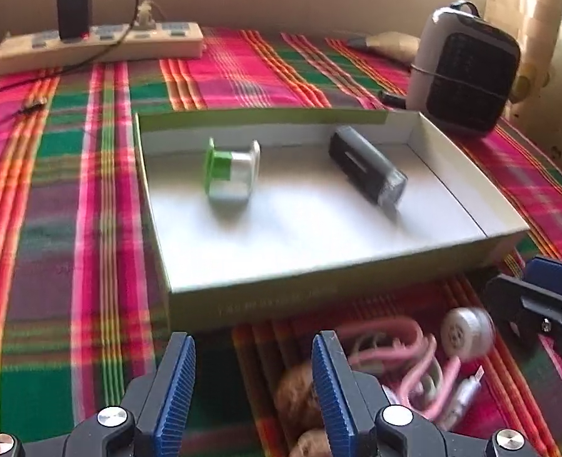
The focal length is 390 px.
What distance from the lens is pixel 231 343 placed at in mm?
170

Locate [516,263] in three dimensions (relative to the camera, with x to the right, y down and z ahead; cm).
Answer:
(18.1, 2.5, 25.6)

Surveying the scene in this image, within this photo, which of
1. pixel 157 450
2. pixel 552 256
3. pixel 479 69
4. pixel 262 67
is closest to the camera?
pixel 157 450

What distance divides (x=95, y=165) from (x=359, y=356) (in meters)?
0.20

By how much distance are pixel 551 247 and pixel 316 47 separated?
41.3 centimetres

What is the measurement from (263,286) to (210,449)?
71 millimetres

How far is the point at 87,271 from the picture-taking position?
0.591ft

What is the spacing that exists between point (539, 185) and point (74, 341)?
45.9 cm

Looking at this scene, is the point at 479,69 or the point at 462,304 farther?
the point at 479,69

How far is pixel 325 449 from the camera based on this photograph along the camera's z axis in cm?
11.9

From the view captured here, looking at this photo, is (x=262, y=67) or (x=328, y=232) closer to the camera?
(x=328, y=232)

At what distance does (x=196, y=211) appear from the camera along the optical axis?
0.22 metres

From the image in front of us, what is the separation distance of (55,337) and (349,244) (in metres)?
0.17

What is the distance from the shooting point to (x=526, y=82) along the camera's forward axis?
47.4cm

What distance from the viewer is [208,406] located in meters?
0.15

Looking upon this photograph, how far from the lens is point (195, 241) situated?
8.13 inches

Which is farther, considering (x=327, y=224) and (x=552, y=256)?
(x=552, y=256)

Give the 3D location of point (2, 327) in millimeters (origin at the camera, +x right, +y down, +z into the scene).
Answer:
(-133, 47, 145)

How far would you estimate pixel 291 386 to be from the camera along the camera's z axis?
0.14 metres

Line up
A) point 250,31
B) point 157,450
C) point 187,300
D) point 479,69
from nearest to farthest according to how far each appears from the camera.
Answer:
point 157,450, point 187,300, point 479,69, point 250,31

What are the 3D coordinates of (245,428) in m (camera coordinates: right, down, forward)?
(-0.013, 0.082, 0.143)

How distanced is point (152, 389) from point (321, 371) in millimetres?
46

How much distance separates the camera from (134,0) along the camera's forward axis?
18.58 inches
